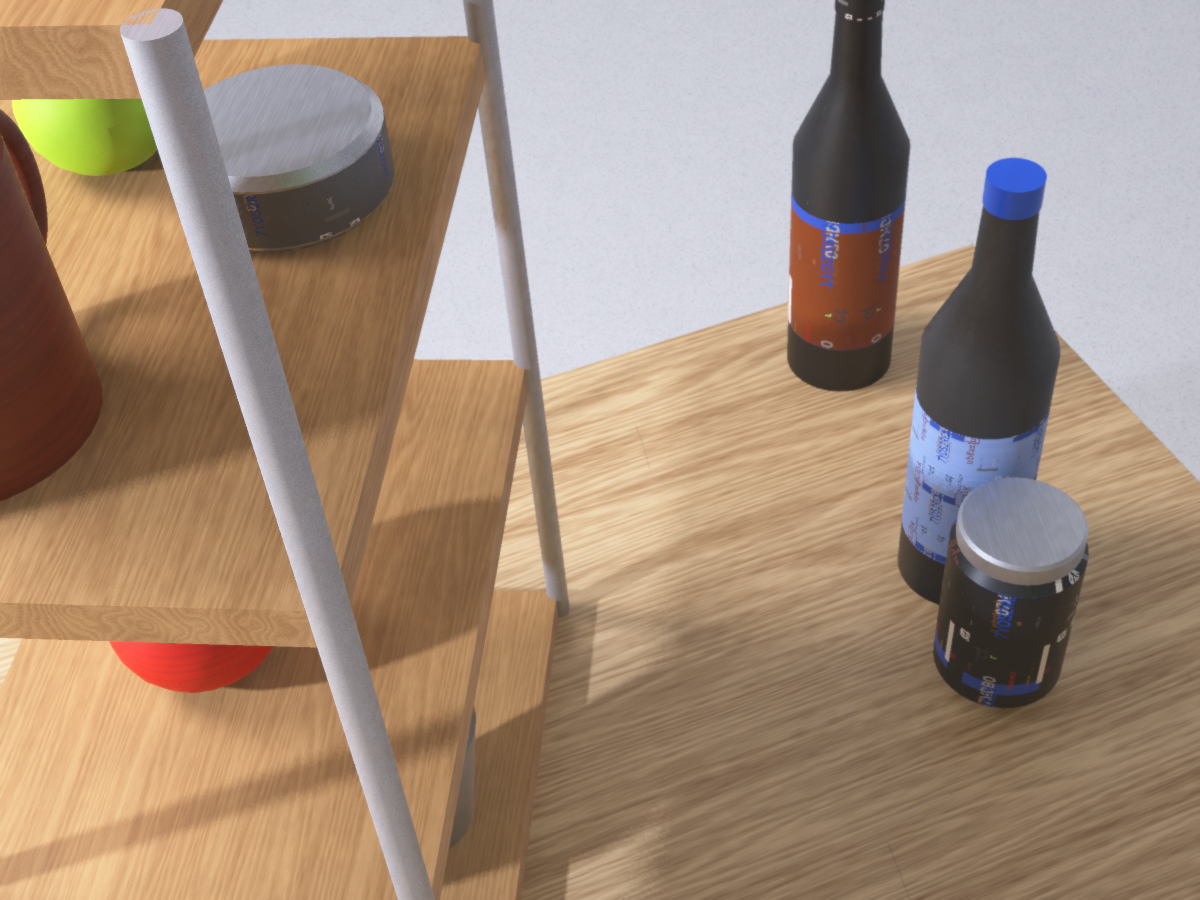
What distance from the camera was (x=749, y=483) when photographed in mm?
1051

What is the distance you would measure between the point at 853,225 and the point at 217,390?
0.568 metres

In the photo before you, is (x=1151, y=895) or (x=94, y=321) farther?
(x=1151, y=895)

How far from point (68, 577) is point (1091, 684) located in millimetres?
642

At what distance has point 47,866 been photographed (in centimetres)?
63.2

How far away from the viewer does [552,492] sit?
0.901 metres

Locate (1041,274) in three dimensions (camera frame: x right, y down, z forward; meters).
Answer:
(0.646, -0.257, 2.252)

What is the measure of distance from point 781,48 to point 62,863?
2.344m

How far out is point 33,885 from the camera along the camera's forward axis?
62.6 centimetres

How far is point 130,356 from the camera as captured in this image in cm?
55.2

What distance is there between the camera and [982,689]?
2.937ft

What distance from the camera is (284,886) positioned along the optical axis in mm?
618

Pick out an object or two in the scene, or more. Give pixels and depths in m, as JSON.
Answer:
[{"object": "can", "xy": [301, 153], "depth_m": 0.574}]

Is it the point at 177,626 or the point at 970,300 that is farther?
the point at 970,300

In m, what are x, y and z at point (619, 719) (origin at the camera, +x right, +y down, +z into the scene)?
(0.012, 0.161, 0.922)

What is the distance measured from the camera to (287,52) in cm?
69.4

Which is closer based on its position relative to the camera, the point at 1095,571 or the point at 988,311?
the point at 988,311

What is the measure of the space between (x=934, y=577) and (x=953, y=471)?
9.6cm
